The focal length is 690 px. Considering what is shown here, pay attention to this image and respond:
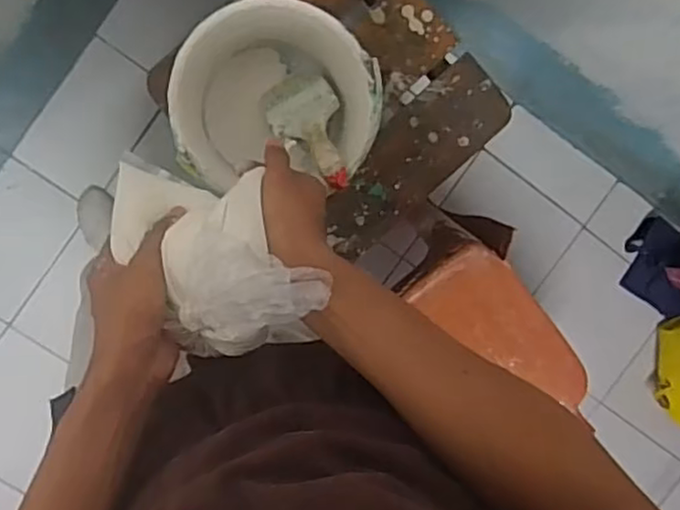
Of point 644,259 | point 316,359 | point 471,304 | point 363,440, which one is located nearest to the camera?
point 363,440

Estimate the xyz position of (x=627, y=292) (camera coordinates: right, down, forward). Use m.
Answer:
(0.631, 0.083, 1.517)

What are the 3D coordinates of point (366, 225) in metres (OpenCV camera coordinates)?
(0.030, -0.033, 0.759)

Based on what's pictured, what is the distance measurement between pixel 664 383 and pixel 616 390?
101 mm

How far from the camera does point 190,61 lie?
604 millimetres

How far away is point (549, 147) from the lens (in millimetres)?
1501

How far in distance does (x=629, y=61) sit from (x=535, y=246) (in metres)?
0.574

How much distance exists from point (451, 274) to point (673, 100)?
399 mm

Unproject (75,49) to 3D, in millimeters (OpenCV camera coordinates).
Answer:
(-510, -396, 1333)

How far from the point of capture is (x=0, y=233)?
4.521ft

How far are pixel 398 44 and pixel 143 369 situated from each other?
44.9 cm

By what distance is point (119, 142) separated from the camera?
1465mm

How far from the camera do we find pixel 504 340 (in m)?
1.094

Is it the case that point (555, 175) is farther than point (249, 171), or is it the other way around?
point (555, 175)

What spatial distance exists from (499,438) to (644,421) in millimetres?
1326

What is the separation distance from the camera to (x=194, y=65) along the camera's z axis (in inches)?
24.01

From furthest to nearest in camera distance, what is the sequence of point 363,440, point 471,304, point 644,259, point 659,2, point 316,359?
1. point 644,259
2. point 471,304
3. point 659,2
4. point 316,359
5. point 363,440

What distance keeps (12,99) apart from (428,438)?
1.158 m

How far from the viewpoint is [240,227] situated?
19.41 inches

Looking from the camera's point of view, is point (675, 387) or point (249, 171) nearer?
point (249, 171)

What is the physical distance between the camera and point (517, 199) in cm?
146.7

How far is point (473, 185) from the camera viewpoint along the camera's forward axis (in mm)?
1464
